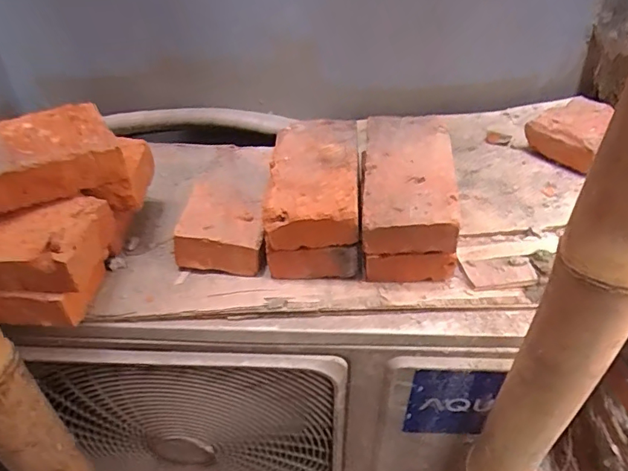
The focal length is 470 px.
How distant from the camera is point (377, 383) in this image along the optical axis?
0.557 metres

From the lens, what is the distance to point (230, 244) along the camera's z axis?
525 millimetres

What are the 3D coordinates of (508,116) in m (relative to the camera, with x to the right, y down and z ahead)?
(0.316, -0.192, 0.761)

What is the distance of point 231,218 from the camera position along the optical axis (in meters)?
0.548

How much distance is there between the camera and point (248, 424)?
63.7 centimetres

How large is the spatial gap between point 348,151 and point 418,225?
0.441ft

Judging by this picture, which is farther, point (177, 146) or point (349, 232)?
point (177, 146)

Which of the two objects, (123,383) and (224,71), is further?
(224,71)

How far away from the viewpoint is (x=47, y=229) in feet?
1.504

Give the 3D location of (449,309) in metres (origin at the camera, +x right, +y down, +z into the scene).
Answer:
(0.150, 0.082, 0.517)

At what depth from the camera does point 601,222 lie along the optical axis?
307 millimetres

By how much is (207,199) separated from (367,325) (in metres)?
0.235

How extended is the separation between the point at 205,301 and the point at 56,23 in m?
0.481

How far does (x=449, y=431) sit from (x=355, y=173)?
0.364 meters

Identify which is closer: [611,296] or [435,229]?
[611,296]

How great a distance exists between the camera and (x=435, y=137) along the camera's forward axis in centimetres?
54.8

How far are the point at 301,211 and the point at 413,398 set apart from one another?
0.275 meters

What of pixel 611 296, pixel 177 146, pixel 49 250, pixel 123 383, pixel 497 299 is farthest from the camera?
pixel 177 146

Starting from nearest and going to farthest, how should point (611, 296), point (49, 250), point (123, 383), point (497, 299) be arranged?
point (611, 296) → point (49, 250) → point (497, 299) → point (123, 383)

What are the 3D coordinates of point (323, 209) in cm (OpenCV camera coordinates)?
(1.0, -2.6, 48.1)

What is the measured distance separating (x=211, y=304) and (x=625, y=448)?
63.2cm

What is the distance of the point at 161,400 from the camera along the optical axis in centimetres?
59.5

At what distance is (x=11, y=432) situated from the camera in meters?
0.506
